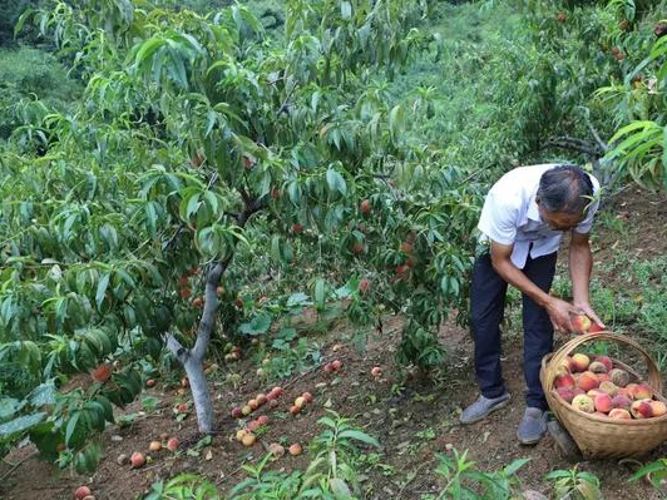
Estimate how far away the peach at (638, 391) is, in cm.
257.4
